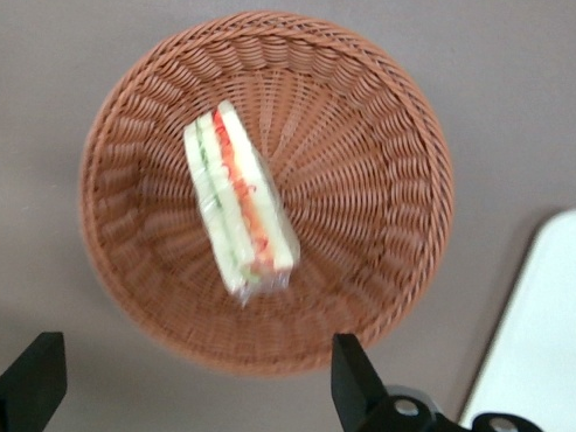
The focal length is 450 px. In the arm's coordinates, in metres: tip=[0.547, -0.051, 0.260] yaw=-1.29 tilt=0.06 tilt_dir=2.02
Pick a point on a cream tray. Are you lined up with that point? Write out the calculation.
Cream tray: pixel (550, 360)
Going straight down, the gripper lands at: (229, 238)
Gap right in the picture ≈ 0.293 m
Gap up in the picture ≈ -0.151 m
Picture right, in the arm's axes = (cos(yaw), sin(yaw)) = (cos(-1.29), sin(-1.29)) = (0.277, -0.961)
Picture up, in the arm's axes = (-sin(yaw), cos(yaw)) = (0.961, 0.277)
Move = gap right × picture right + gap up × picture up = 0.293 × (0.277, -0.961) + (-0.151) × (0.961, 0.277) = (-0.064, -0.323) m
Target = tip + move = (0.547, -0.051) + (-0.064, -0.323) = (0.483, -0.374) m
Length of the move = √((-0.064)² + (-0.323)²) = 0.329 m
Lined up (within 0.02 m)? 0.329 ≥ 0.02, so no
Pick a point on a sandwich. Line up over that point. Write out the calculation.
Sandwich: pixel (238, 202)
Going straight down, the gripper lands at: (229, 238)
Gap right in the picture ≈ 0.006 m
Gap up in the picture ≈ 0.021 m
Picture right, in the arm's axes = (cos(yaw), sin(yaw)) = (cos(-1.29), sin(-1.29)) = (0.277, -0.961)
Picture up, in the arm's axes = (-sin(yaw), cos(yaw)) = (0.961, 0.277)
Move = gap right × picture right + gap up × picture up = 0.006 × (0.277, -0.961) + 0.021 × (0.961, 0.277) = (0.022, 0.000) m
Target = tip + move = (0.547, -0.051) + (0.022, 0.000) = (0.569, -0.051) m
Length of the move = √(0.022² + 0.000²) = 0.022 m
Already lined up (within 0.02 m)? 0.022 ≥ 0.02, so no
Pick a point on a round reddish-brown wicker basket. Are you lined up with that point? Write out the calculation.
Round reddish-brown wicker basket: pixel (372, 167)
Going straight down, the gripper lands at: (229, 238)
Gap right in the picture ≈ 0.115 m
Gap up in the picture ≈ 0.034 m
Picture right, in the arm's axes = (cos(yaw), sin(yaw)) = (cos(-1.29), sin(-1.29)) = (0.277, -0.961)
Picture up, in the arm's axes = (-sin(yaw), cos(yaw)) = (0.961, 0.277)
Move = gap right × picture right + gap up × picture up = 0.115 × (0.277, -0.961) + 0.034 × (0.961, 0.277) = (0.065, -0.101) m
Target = tip + move = (0.547, -0.051) + (0.065, -0.101) = (0.612, -0.152) m
Length of the move = √(0.065² + (-0.101)²) = 0.120 m
Lined up (within 0.02 m)? 0.120 ≥ 0.02, so no
